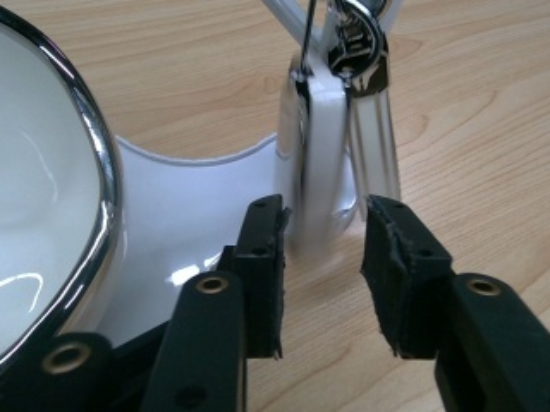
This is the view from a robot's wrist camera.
the point at (525, 83) vs the white stand at (203, 203) nearer:
The white stand at (203, 203).
estimated depth of the point at (229, 115):
21.4 centimetres.
deeper of the point at (14, 76) and the point at (265, 31):
The point at (265, 31).
the point at (334, 109) distance from viewpoint:
9.2 centimetres.
point-to-point distance the white stand at (203, 203)–the point at (543, 306):
16.9 centimetres.
d_depth(the point at (543, 306), the point at (454, 369)):
10.7 centimetres.
real distance the point at (454, 369) to the point at (525, 83):
26.9 centimetres.
direct distance the point at (229, 115)–the point at (334, 109):
13.2 centimetres.
